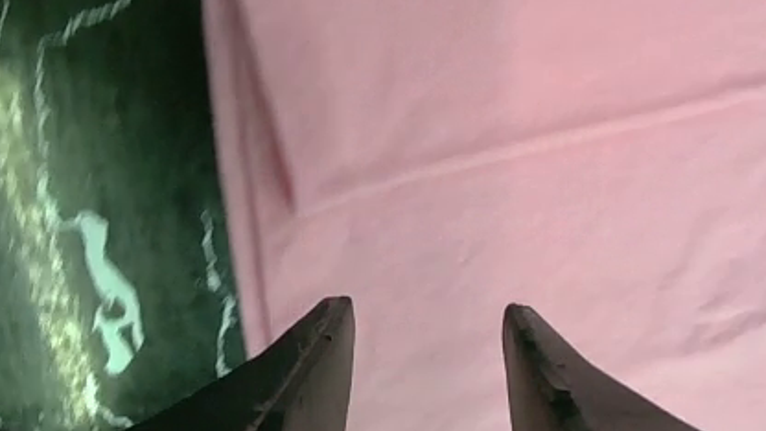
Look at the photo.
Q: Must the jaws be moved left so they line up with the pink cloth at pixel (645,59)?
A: No
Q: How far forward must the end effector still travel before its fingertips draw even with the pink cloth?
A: 12.1 centimetres
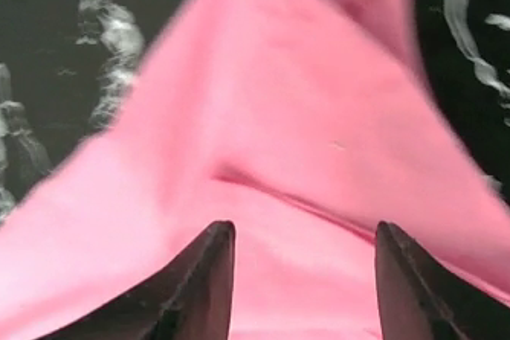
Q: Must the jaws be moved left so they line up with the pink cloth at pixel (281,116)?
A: Yes
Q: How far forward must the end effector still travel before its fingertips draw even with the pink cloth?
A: 10.9 centimetres
